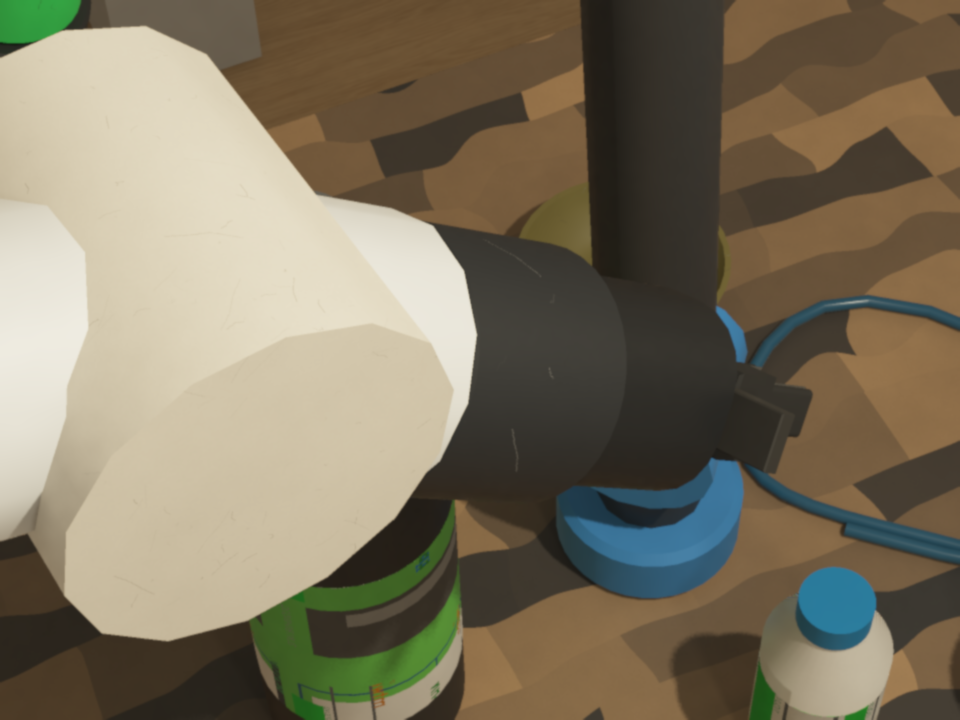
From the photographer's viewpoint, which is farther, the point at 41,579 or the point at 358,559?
the point at 41,579

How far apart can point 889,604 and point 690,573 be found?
92 mm

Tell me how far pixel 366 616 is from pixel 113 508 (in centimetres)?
35.8

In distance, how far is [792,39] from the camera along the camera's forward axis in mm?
1170

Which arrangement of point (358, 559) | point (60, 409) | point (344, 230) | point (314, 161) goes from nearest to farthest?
1. point (60, 409)
2. point (344, 230)
3. point (358, 559)
4. point (314, 161)

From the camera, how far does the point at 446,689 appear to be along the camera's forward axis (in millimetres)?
896

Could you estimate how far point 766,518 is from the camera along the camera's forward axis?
98.5 cm

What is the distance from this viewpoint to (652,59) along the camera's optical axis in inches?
28.06

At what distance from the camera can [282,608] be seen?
0.812 meters

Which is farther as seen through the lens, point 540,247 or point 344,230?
point 540,247

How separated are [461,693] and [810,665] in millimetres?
167

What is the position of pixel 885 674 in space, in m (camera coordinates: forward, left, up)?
(0.845, -0.161, -0.125)

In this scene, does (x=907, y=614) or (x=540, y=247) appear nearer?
(x=540, y=247)

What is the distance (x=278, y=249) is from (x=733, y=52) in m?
0.732

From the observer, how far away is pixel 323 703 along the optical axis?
865 millimetres

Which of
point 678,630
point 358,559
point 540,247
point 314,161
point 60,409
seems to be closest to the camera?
point 60,409

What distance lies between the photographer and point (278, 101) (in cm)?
222.6

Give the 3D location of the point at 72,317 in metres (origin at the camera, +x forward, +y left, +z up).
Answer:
(0.458, 0.088, 0.009)

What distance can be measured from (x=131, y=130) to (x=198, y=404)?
0.075 m

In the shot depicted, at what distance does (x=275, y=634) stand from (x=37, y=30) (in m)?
0.250

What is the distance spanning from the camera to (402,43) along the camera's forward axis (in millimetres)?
2272

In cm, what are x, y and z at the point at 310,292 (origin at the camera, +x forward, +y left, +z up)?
(46.3, 3.7, 1.5)

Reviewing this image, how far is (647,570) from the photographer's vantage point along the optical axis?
938 mm
